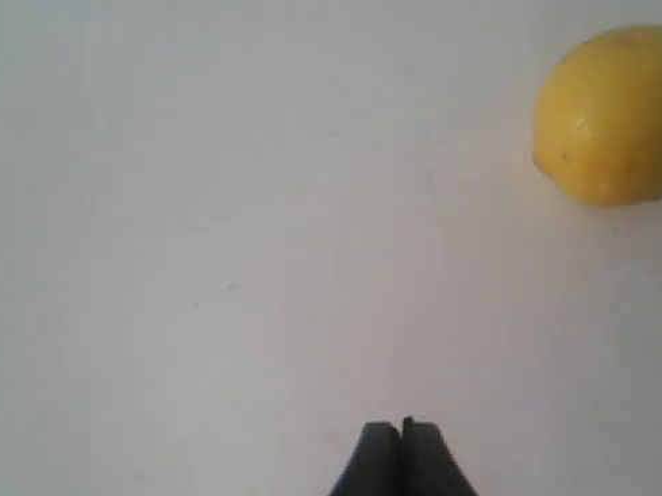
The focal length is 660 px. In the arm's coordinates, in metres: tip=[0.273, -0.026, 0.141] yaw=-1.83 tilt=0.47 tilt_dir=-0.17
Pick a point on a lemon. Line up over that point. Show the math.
Lemon: at (634, 108)
Going straight down, the gripper lands at: (410, 416)
Offset right in the picture ≈ 0.068 m
Offset up in the picture ≈ 0.097 m
Picture right, in the arm's axes = (cos(yaw), sin(yaw)) = (cos(-1.83), sin(-1.83)) = (-0.256, -0.967)
Picture up, in the arm's axes = (-sin(yaw), cos(yaw)) = (0.967, -0.256)
Move = offset right × picture right + offset up × picture up = 0.068 × (-0.256, -0.967) + 0.097 × (0.967, -0.256) = (0.076, -0.091) m
Target = tip + move = (0.273, -0.026) + (0.076, -0.091) = (0.349, -0.117) m
Distance to move = √(0.076² + (-0.091)²) = 0.119 m
Lined up before moving (within 0.02 m)? 0.119 ≥ 0.02, so no
